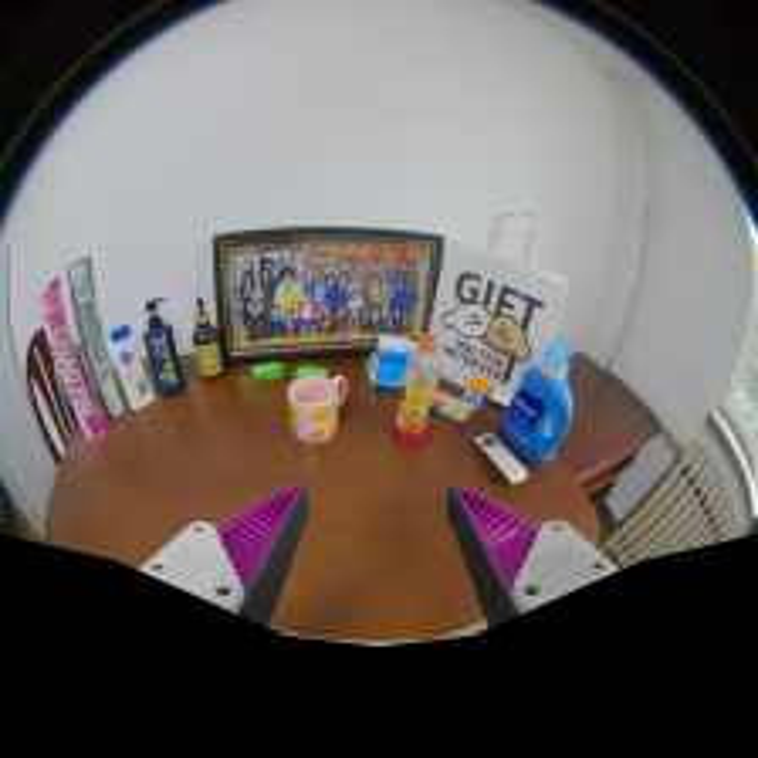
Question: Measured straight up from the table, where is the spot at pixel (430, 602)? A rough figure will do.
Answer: 0mm

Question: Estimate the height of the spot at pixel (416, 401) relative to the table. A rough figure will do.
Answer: 100mm

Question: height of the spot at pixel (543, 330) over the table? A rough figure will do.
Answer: 218mm

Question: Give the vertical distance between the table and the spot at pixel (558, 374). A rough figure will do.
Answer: 182mm

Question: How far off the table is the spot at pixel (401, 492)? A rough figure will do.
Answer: 0mm

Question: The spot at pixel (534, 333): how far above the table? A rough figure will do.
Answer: 203mm

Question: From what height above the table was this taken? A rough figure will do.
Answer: 410mm

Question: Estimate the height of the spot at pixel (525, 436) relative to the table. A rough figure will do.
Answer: 35mm

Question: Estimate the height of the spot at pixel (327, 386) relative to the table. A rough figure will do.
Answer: 80mm

